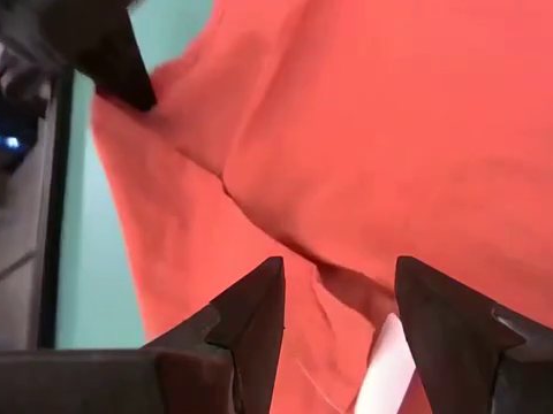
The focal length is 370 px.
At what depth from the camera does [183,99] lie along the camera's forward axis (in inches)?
10.25

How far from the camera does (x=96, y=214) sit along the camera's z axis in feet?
1.189

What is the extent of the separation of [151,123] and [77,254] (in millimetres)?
174

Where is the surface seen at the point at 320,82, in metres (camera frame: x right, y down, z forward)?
(0.026, -0.073, 0.217)

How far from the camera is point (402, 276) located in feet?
0.314

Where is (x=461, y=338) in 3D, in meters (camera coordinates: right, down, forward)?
(0.035, 0.025, 0.067)

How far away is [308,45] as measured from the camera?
0.726ft

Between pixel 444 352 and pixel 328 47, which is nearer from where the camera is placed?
pixel 444 352

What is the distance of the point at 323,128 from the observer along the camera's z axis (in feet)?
0.693

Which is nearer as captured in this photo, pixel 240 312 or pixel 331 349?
pixel 240 312

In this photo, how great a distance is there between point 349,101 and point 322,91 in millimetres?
20

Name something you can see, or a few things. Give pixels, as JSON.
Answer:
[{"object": "small white tag", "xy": [391, 362]}, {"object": "towel", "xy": [452, 138]}]

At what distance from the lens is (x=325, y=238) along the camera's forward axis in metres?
0.196

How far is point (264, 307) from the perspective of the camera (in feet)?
0.258

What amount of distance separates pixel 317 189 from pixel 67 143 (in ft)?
1.046

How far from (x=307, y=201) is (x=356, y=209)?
3.0 cm

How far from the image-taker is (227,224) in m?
0.237

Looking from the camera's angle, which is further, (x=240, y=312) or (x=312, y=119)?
(x=312, y=119)
